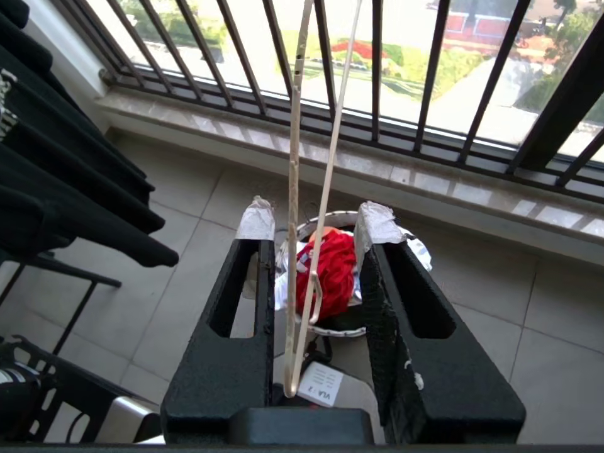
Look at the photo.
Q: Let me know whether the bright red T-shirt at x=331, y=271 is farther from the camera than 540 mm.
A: Yes.
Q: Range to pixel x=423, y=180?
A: 121.5 cm, roughly.
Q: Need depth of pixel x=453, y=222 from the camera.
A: Somewhere near 133.4 cm.
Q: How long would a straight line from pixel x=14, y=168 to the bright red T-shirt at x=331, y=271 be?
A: Close to 68.6 cm.
